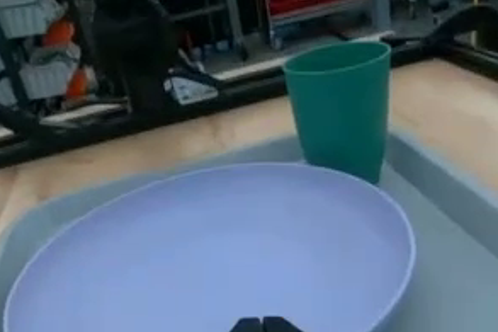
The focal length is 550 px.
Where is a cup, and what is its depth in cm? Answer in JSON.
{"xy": [340, 74], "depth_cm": 39.6}
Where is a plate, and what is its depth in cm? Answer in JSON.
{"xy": [233, 242], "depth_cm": 41.2}
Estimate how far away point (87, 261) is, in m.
0.410
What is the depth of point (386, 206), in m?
0.359
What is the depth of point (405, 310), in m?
0.313
